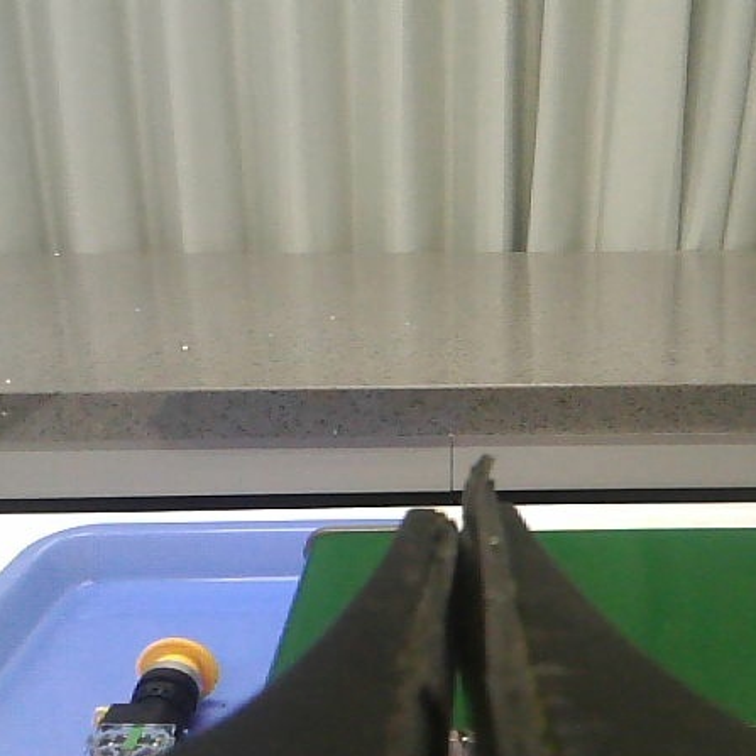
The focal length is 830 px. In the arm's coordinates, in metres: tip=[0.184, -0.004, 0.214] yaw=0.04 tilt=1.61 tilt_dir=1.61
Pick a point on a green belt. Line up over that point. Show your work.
Green belt: at (729, 616)
Spot straight below the gripper: below the image
Error right in the image: about 0.127 m
Error up in the image: about 0.213 m
Image right, in the arm's axes = (cos(yaw), sin(yaw)) = (cos(0.04), sin(0.04)) = (0.999, 0.040)
Image up, in the arm's axes = (-sin(yaw), cos(yaw)) = (-0.040, 0.999)
Move = error right * image right + error up * image up = 0.127 * (0.999, 0.040) + 0.213 * (-0.040, 0.999) = (0.118, 0.218) m
Goal = tip + move = (0.184, -0.004) + (0.118, 0.218) = (0.302, 0.214) m
Length of the move = sqrt(0.118^2 + 0.218^2) = 0.248 m
Lined up before moving (within 0.02 m)? 0.248 >= 0.02, so no
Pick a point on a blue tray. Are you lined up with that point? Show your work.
Blue tray: at (17, 626)
Spot straight below the gripper: below the image
Error right in the image: about -0.228 m
Error up in the image: about 0.291 m
Image right, in the arm's axes = (cos(yaw), sin(yaw)) = (cos(0.04), sin(0.04)) = (0.999, 0.040)
Image up, in the arm's axes = (-sin(yaw), cos(yaw)) = (-0.040, 0.999)
Move = error right * image right + error up * image up = -0.228 * (0.999, 0.040) + 0.291 * (-0.040, 0.999) = (-0.239, 0.282) m
Goal = tip + move = (0.184, -0.004) + (-0.239, 0.282) = (-0.055, 0.278) m
Length of the move = sqrt((-0.239)^2 + 0.282^2) = 0.370 m
Lined up (within 0.02 m)? 0.370 >= 0.02, so no
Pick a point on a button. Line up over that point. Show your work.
Button: at (154, 701)
Spot straight below the gripper: below the image
Error right in the image: about -0.126 m
Error up in the image: about 0.208 m
Image right, in the arm's axes = (cos(yaw), sin(yaw)) = (cos(0.04), sin(0.04)) = (0.999, 0.040)
Image up, in the arm's axes = (-sin(yaw), cos(yaw)) = (-0.040, 0.999)
Move = error right * image right + error up * image up = -0.126 * (0.999, 0.040) + 0.208 * (-0.040, 0.999) = (-0.134, 0.203) m
Goal = tip + move = (0.184, -0.004) + (-0.134, 0.203) = (0.050, 0.199) m
Length of the move = sqrt((-0.134)^2 + 0.203^2) = 0.243 m
Lined up before moving (within 0.02 m)? 0.243 >= 0.02, so no
